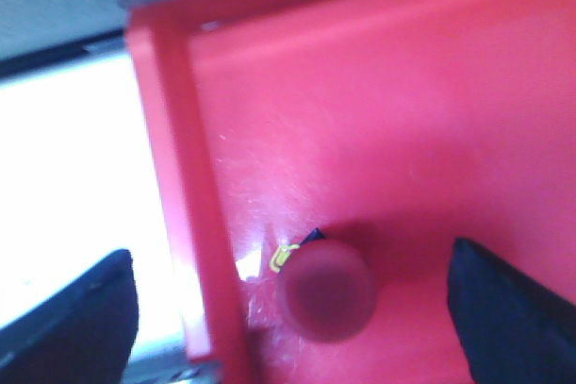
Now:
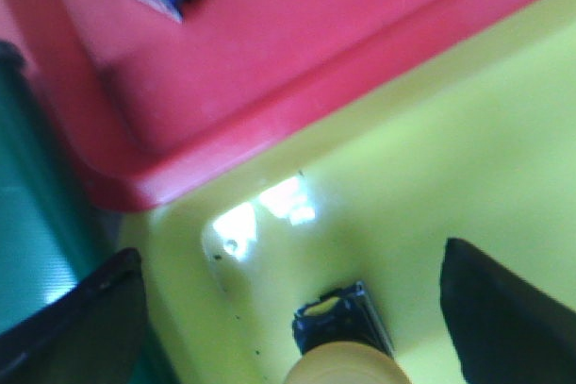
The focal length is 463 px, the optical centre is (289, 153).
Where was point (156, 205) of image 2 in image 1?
out of view
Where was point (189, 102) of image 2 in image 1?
[318, 377]
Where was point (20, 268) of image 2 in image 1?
out of view
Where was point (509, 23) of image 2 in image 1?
out of view
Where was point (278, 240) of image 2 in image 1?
out of view
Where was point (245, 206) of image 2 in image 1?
out of view
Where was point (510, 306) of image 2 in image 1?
on the gripper
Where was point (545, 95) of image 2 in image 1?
out of view
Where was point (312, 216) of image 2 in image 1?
out of view
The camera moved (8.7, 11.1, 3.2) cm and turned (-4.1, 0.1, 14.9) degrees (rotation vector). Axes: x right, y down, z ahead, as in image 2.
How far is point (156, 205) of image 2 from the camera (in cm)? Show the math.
In image 1: out of view, so can't triangulate
Estimated depth ~ 17.8 cm
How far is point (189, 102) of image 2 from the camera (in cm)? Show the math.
In image 1: (318, 377)
Lens distortion: small
Corrected for the turn = (318, 377) rotated by (4.1, -0.1, -14.9) degrees = (367, 323)
Parallax in y = 323 - 102 = 221 px
Pixels from centre = 323 - 153 = 170 px
Depth = (focal length * move down - pixels from centre * move ahead) / parallax = (463 * 11.1 - 170 * 3.2) / 221 = (5139.3 - 544) / 221 = 4595.3 / 221 = 20.8 cm
